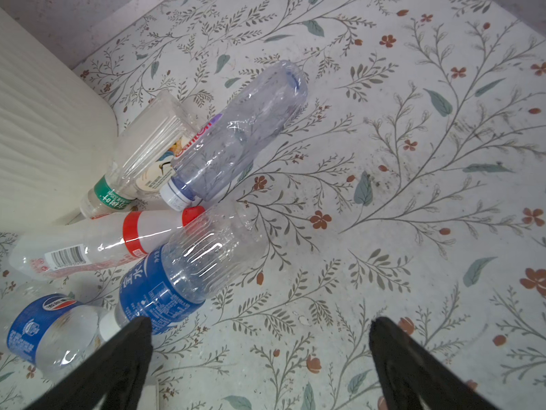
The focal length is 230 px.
Range to the surface at (410, 377)?
74 mm.
How far apart, point to point, are the surface at (365, 259) and the surface at (410, 377)?
141 mm.
Find the distance between the surface at (470, 338) and the camera.
179 mm.
Give the 3D distance separating the surface at (377, 78) and the surface at (65, 152).
364 mm.
Is the surface at (377, 78) at a shallower depth than the surface at (365, 259)? (yes/no)
No.
What depth does the camera see the surface at (501, 187) at?
200 mm.
Now find how far the surface at (470, 338) is from the surface at (404, 63).
247 mm.
